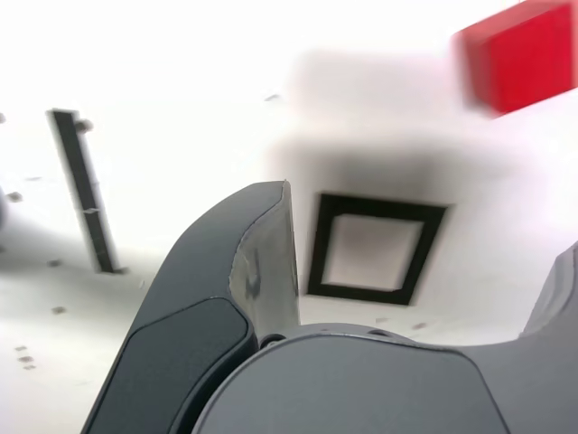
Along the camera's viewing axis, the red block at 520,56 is 16.6cm out.
